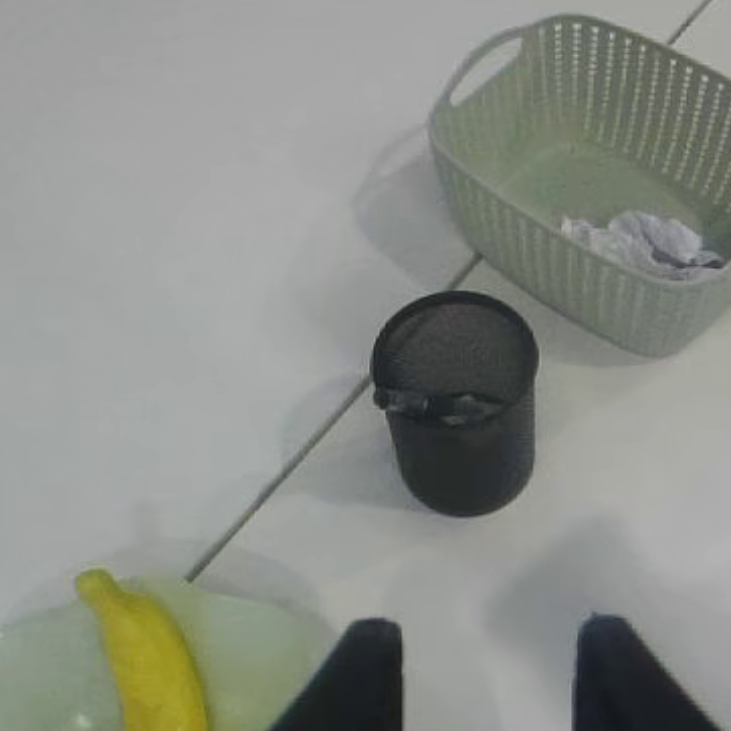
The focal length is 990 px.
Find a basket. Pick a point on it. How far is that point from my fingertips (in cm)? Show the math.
Where the fingertips would meet: pixel (488, 689), depth ~ 12.0 cm
Basket: pixel (631, 178), depth ~ 67.8 cm
Forward = object depth - fingertip depth = 67.8 - 12.0 = 55.8 cm
Right of the fingertips ~ 10.7 cm
Down from the fingertips ~ -20.1 cm
Straight-line distance = sqrt(forward**2 + right**2 + down**2) = sqrt(55.8**2 + 10.7**2 + (-20.1)**2) = 60.3 cm
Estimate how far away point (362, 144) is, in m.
0.712
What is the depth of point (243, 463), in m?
0.589
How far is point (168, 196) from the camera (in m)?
0.697
